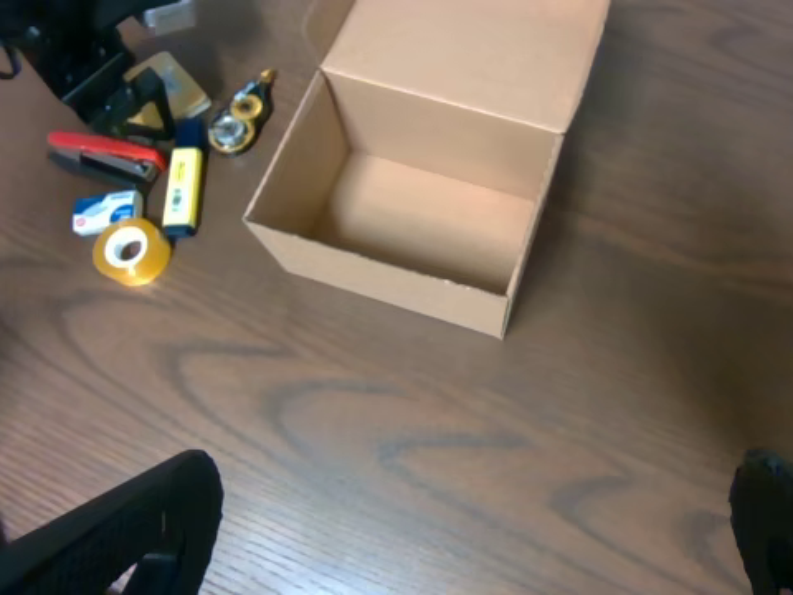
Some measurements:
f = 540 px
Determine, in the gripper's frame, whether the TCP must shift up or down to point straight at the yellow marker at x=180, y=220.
In the gripper frame, pointing straight at the yellow marker at x=180, y=220 requires the gripper to move down.
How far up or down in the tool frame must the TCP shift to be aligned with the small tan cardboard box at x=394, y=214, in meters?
For the arm to point straight at the small tan cardboard box at x=394, y=214, its up/down shift in the gripper's own frame is 0.060 meters down.
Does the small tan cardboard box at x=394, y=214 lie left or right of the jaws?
It's left for the small tan cardboard box at x=394, y=214.
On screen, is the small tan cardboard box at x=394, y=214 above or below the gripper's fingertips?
In the image, the small tan cardboard box at x=394, y=214 is above the gripper's fingertips.
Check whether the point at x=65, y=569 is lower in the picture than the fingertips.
Yes.
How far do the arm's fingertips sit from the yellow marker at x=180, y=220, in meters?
0.447 meters away.
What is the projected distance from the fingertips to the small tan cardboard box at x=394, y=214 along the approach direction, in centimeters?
38.7 centimeters in the pointing direction.
